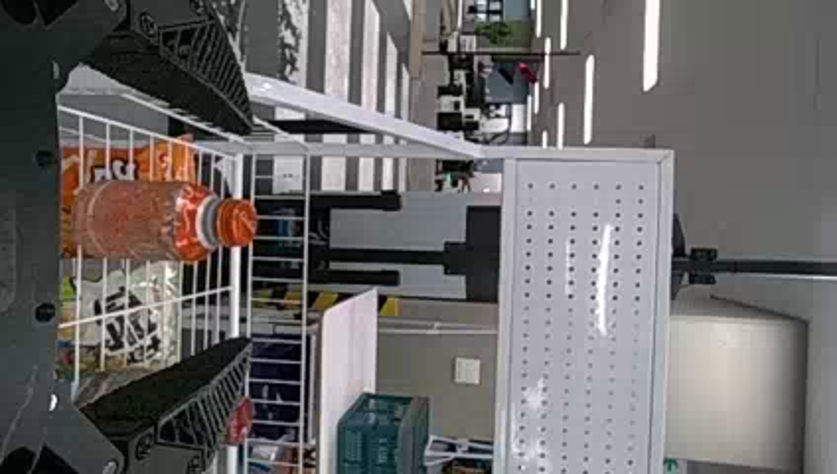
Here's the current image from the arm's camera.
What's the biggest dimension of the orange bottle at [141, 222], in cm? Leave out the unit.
13.4

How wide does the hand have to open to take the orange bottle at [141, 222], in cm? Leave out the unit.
5.9

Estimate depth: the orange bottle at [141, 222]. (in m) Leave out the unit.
0.319

